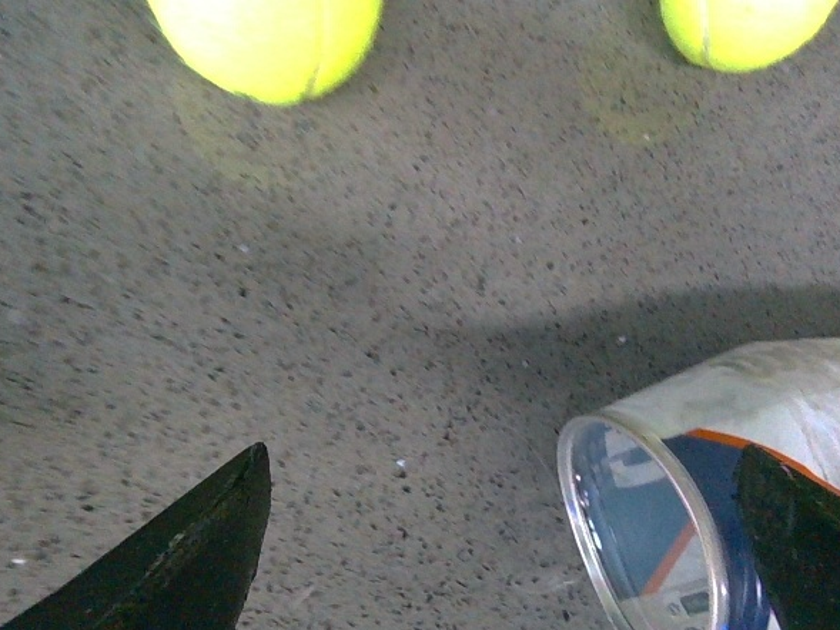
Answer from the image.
(1) Laying a cloth over one half of the frame, left or right, which half leaves the tennis ball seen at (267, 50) covered?
(A) right
(B) left
Solution: B
(2) In standard image coordinates, is the x value of the tennis ball greater than half the image width?
(A) no
(B) yes
Solution: A
